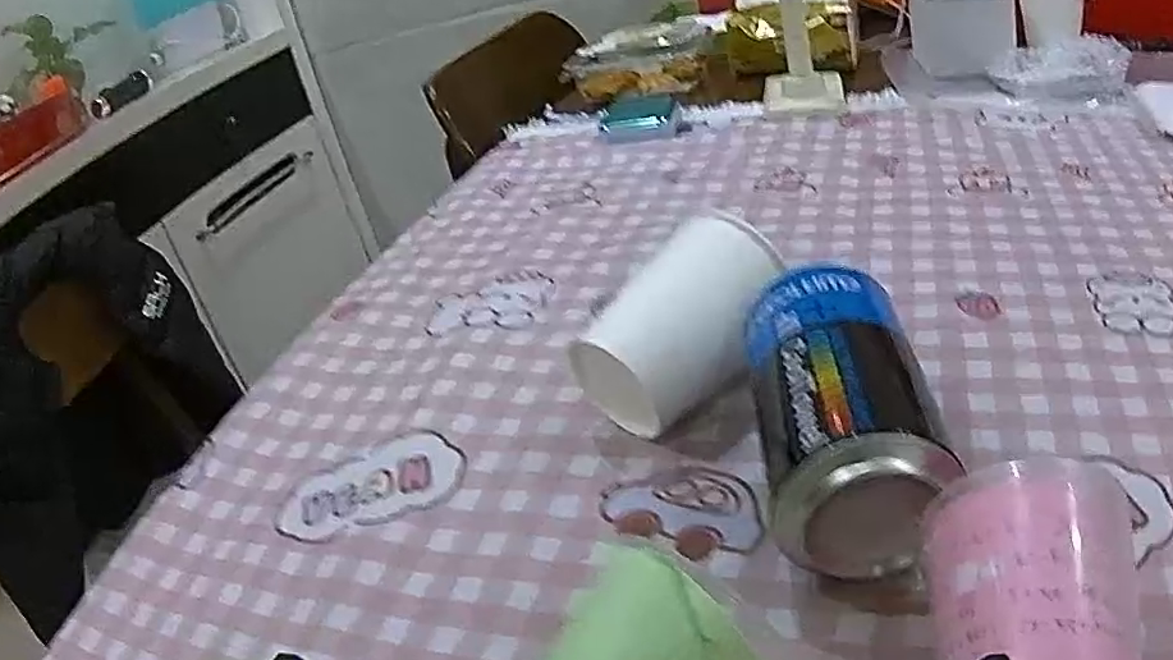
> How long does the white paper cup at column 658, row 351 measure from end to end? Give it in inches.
4.1 inches
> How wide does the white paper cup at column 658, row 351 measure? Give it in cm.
6.3 centimetres
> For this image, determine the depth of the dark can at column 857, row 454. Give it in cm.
23.0 centimetres
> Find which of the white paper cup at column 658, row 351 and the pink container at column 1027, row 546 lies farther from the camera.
The white paper cup
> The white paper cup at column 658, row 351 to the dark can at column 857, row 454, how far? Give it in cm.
11.4 centimetres
